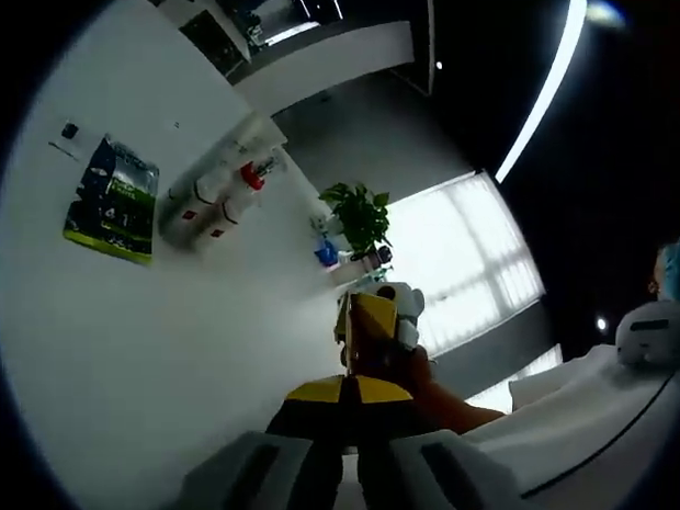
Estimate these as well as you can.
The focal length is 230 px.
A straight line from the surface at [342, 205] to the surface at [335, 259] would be 0.3m long.
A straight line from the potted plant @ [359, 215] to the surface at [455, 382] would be 2.2m long.
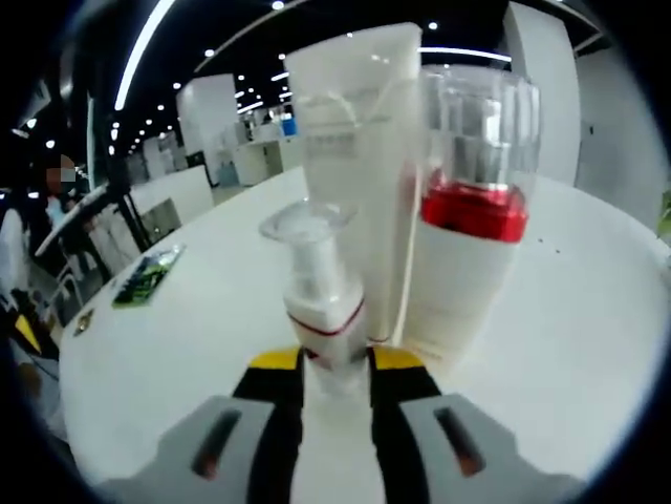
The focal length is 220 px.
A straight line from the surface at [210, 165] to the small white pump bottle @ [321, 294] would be 4.5m long.
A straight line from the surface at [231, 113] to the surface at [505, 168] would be 4.9m long.
